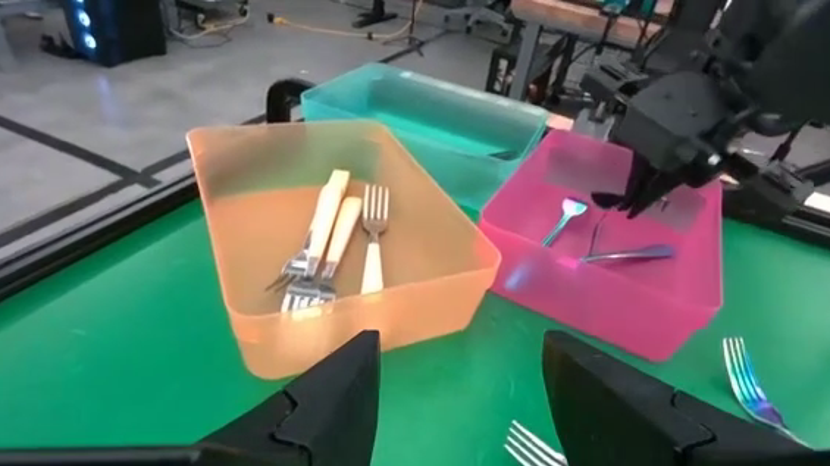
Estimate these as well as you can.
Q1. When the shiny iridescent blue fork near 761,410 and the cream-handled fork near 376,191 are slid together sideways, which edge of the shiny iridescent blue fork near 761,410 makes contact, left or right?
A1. left

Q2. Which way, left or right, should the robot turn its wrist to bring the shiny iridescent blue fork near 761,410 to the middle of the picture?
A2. right

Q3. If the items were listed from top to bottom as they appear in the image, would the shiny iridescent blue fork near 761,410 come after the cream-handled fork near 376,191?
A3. yes

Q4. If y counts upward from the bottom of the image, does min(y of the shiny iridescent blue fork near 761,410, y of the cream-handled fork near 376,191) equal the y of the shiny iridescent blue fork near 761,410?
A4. yes

